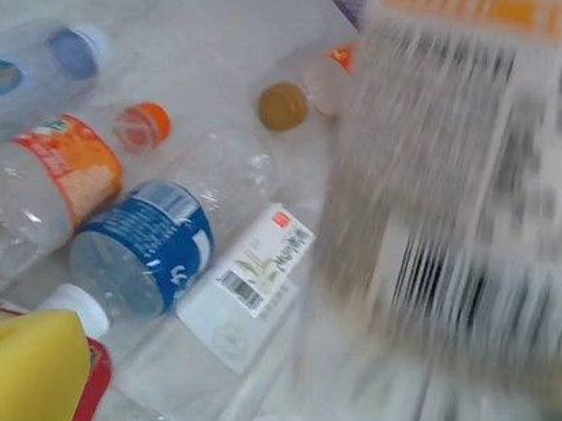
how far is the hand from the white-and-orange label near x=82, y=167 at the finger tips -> approximately 230mm
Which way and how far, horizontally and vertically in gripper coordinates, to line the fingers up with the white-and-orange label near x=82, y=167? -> left: 138mm; down: 63mm
